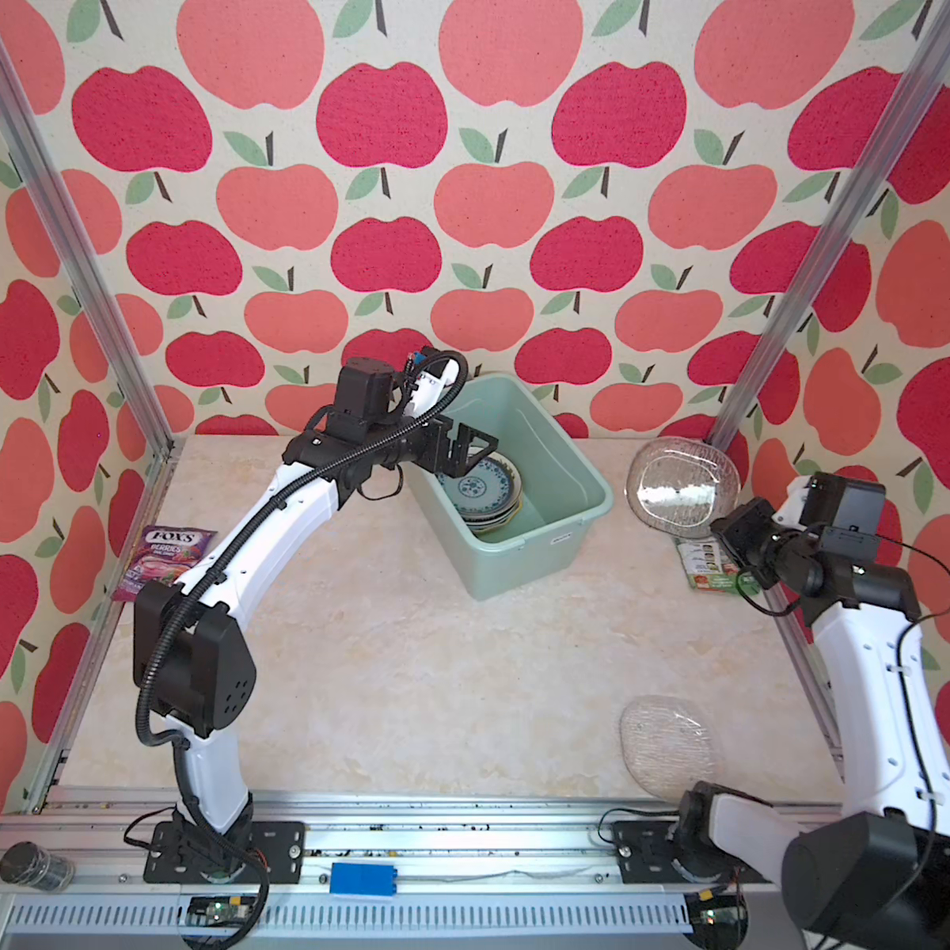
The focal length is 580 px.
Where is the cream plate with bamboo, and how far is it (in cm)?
(508, 518), 107.3 cm
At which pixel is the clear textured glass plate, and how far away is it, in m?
(640, 731), 0.854 m
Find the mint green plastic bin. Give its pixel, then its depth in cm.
(564, 489), 98.7 cm
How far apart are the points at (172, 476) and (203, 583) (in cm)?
76.9
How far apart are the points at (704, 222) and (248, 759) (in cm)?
108.0
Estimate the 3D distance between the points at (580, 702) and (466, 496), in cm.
40.0
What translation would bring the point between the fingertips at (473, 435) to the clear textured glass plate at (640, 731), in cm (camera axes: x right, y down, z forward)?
25.2, 43.1, 5.4
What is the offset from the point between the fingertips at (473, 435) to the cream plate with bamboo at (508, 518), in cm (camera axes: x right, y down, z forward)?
9.6, 12.5, 27.3
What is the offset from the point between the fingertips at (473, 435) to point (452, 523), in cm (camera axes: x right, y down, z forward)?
-2.3, 12.5, 6.8
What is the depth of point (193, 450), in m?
1.24
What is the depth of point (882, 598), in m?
0.50
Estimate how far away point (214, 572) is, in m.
0.51
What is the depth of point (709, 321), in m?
1.06
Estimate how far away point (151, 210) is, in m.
0.91
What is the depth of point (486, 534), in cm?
106.9
